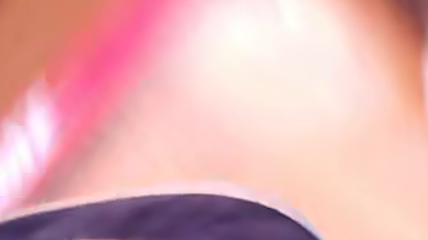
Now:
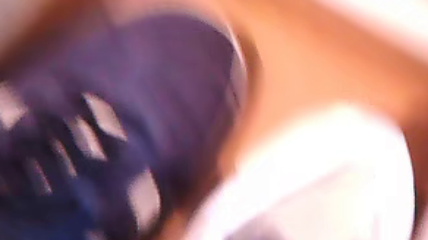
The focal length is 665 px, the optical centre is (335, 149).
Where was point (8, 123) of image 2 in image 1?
out of view
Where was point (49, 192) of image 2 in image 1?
out of view
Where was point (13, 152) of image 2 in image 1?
out of view
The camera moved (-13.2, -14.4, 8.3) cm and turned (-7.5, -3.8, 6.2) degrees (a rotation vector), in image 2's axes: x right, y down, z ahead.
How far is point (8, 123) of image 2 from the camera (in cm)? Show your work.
Same point in image 1: out of view, so can't triangulate
Estimated depth ≈ 26.0 cm
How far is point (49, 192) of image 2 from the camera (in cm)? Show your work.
Same point in image 1: out of view, so can't triangulate
Estimated depth ≈ 24.8 cm
